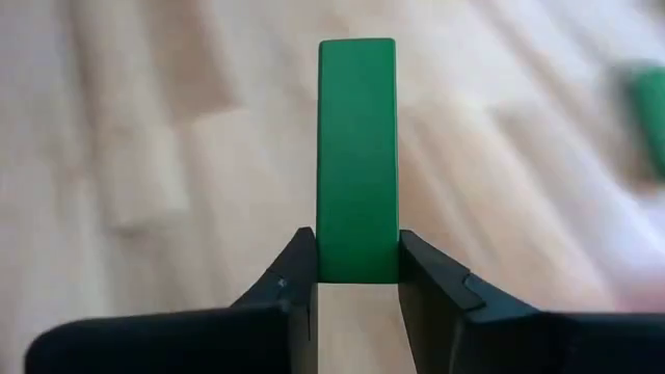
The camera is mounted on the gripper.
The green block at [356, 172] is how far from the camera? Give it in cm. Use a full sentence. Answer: Relative to the camera, the green block at [356, 172] sits at a depth of 9.5 cm.
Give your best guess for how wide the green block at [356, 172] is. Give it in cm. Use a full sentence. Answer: Width-wise, the green block at [356, 172] comes in at 2.2 cm.
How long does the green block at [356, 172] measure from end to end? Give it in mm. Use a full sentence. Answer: The longest visible dimension of the green block at [356, 172] is 70 mm.
